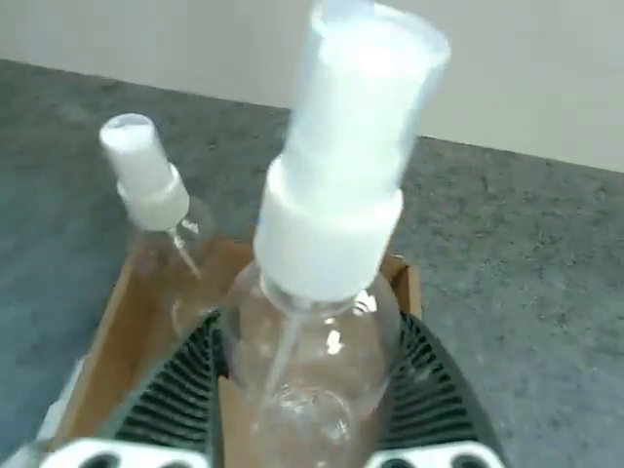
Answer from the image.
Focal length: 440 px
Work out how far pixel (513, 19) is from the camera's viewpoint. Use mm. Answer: Estimated at 274 mm.
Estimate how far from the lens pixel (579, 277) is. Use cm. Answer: 28.9 cm from the camera.
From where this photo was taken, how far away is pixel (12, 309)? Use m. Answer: It's roughly 0.253 m from the lens.
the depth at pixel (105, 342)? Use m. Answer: Roughly 0.206 m from the viewpoint.
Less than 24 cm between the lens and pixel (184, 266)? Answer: Yes.
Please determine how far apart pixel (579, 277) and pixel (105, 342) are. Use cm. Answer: They're about 28.3 cm apart.
